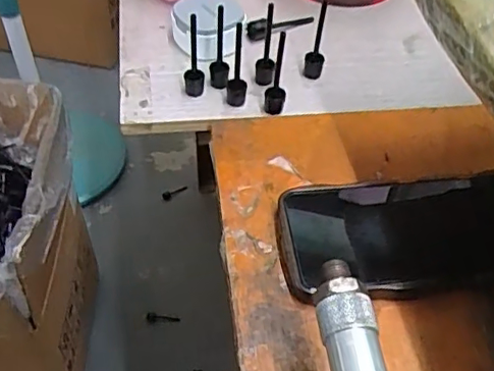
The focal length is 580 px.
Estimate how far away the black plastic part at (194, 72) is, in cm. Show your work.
Endpoints: (194, 13), (194, 97)
Physical size: about 6.1 cm
Apparent size = 97 - 13 = 84 px
Distance from the camera = focal length * physical size / apparent size = 580 * 6.1 / 84 = 42.1 cm
